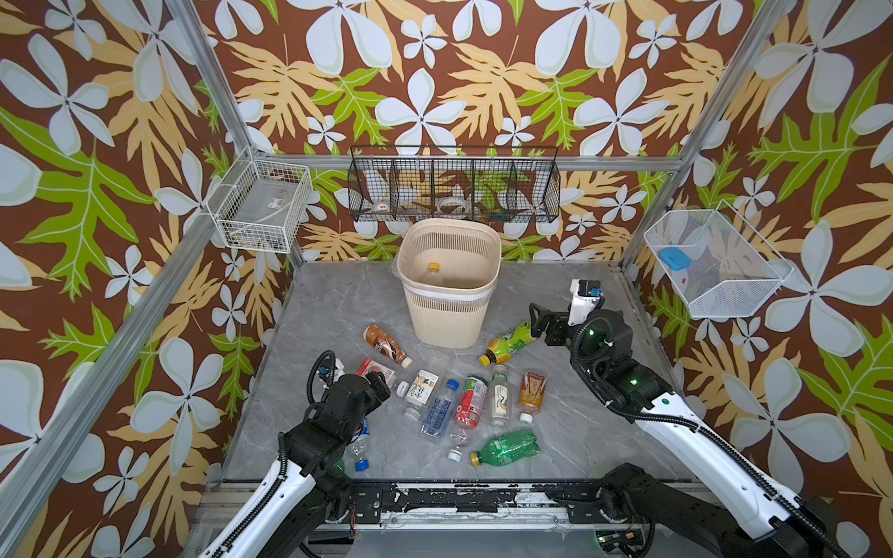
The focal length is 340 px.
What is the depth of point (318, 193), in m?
1.041
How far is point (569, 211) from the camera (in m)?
1.091
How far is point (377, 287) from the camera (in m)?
1.153
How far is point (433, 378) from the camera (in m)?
0.894
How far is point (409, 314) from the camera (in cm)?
93.4
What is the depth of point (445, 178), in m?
0.965
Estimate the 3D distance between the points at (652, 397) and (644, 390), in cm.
1.5
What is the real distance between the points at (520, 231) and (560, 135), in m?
0.340
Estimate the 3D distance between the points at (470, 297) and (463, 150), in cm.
42.2
